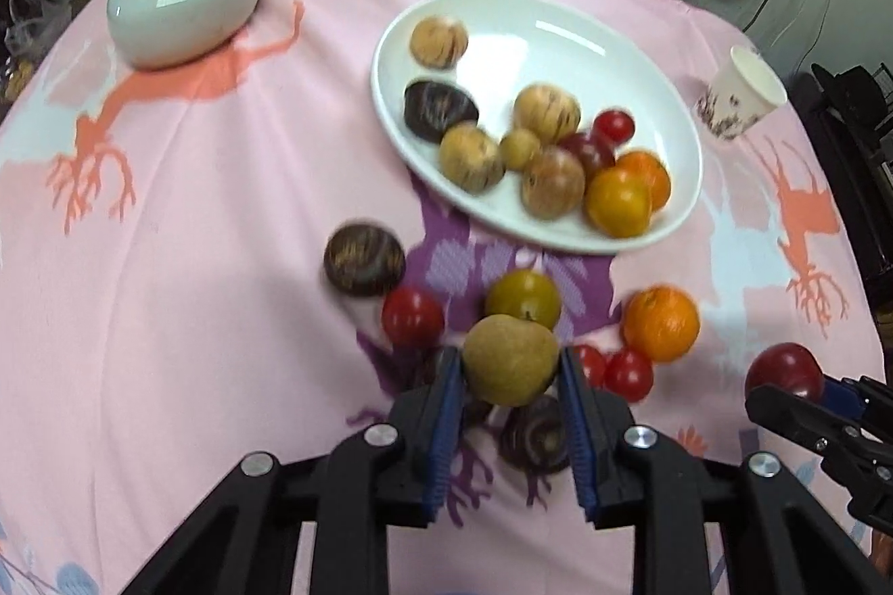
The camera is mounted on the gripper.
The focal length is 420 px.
Prompt: Can you see whether the paper cup @ x=747, y=89 or the orange @ x=661, y=324 is farther from the camera?
Response: the paper cup

Prompt: Grasp planning: width of the green-yellow fruit @ x=510, y=358, in inches?
Response: 1.1 inches

Prompt: How far apart are the green-yellow fruit @ x=510, y=358 and the white oval plate @ x=525, y=38 in real space, point to point, in inches?
Response: 12.2 inches

Prompt: How much distance separates the camera from the green-yellow fruit @ x=510, y=358, in inches?
Response: 4.3 inches

Prompt: depth from camera for the white oval plate @ x=525, y=38
Answer in inches.
Response: 13.0 inches

